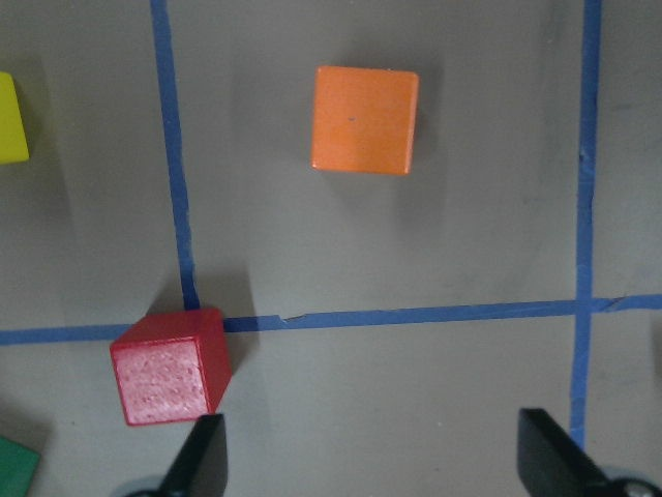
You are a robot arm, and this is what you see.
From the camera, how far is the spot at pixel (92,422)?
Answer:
It's 31.8 centimeters away.
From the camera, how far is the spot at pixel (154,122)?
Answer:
It's 28.0 centimeters away.
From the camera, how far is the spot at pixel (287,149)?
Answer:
It's 28.3 centimeters away.
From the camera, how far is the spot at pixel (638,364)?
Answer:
It's 30.7 centimeters away.
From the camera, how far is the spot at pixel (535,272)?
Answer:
It's 29.6 centimeters away.
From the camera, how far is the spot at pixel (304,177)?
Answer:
It's 28.6 centimeters away.
